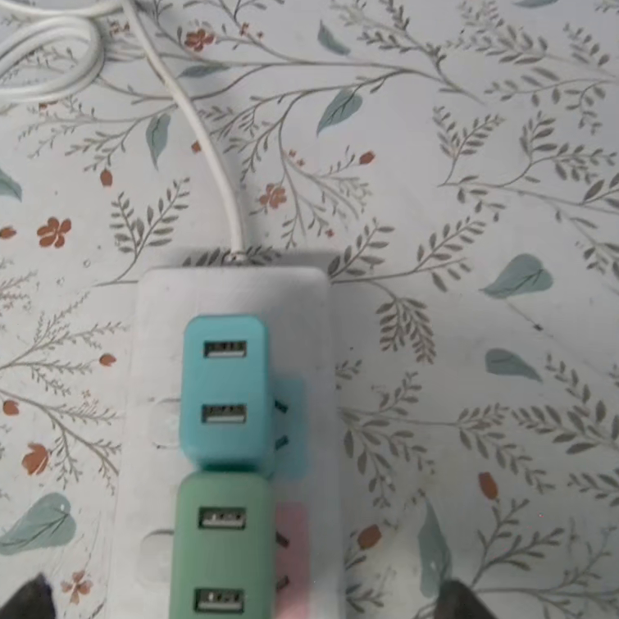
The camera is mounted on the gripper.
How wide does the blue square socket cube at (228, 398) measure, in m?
0.025
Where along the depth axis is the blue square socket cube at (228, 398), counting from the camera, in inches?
6.1
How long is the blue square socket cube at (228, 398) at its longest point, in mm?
41
